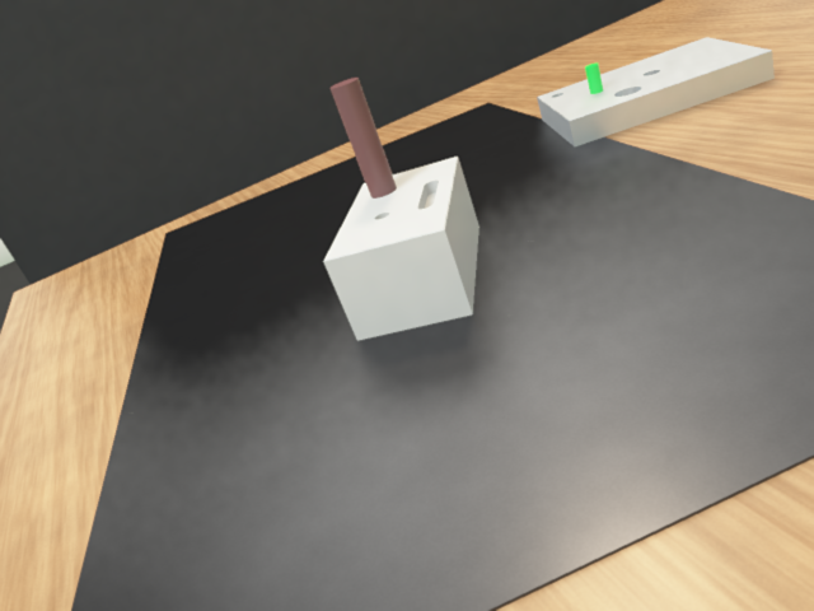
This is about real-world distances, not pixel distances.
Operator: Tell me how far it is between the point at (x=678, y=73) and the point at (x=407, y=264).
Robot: 27.6 cm
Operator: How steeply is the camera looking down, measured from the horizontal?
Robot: 26°
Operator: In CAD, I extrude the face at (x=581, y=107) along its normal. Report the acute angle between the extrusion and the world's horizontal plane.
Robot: 90°
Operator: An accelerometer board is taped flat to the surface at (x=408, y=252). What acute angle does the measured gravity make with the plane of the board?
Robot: 0°
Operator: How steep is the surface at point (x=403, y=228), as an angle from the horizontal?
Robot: 0°
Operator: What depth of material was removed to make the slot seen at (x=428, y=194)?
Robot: 0.6 cm
